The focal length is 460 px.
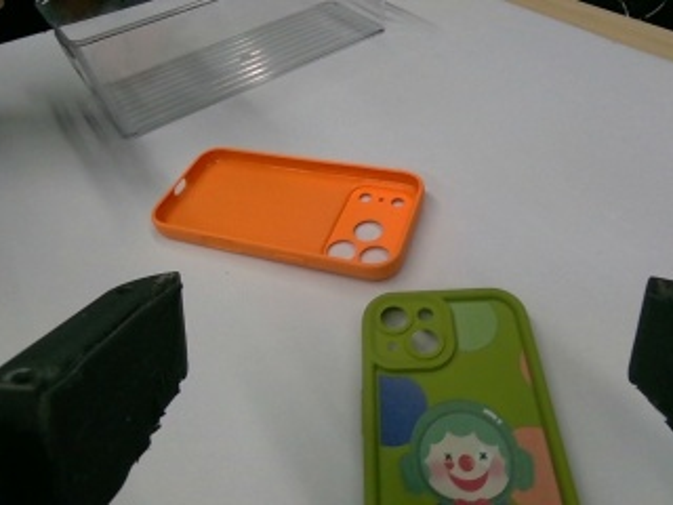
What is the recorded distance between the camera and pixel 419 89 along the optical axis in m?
0.351

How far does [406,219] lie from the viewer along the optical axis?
10.20 inches

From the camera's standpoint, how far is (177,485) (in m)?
0.187

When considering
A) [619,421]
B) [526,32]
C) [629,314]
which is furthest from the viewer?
[526,32]

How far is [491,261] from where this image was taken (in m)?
0.238

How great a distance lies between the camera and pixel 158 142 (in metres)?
0.342

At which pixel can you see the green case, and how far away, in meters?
(457, 405), 0.182 meters

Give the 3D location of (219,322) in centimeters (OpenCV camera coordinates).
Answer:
(-5.8, 3.6, 23.4)

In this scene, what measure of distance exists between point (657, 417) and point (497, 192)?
0.143 m

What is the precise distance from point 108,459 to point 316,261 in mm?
178

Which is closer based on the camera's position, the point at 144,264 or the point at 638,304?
the point at 638,304

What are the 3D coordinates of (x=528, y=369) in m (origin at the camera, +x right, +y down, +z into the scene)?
(0.081, 0.049, 0.188)

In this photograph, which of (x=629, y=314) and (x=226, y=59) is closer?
(x=629, y=314)

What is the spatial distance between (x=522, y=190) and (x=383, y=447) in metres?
0.174

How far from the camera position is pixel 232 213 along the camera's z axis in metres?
0.281

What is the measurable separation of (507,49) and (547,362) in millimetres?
288

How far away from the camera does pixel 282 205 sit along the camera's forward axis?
28.0cm

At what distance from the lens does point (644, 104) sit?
12.22 inches
